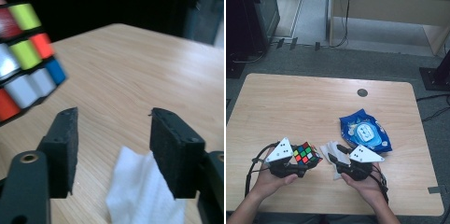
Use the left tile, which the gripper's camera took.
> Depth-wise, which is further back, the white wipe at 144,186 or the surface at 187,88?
My answer is the surface at 187,88.
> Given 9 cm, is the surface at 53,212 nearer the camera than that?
no
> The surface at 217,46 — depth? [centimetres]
I'd say 218.8 cm.
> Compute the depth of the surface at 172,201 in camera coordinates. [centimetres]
About 18.5 cm from the camera.
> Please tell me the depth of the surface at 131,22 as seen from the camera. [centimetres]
It's 141.6 cm away.
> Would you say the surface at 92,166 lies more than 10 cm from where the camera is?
yes
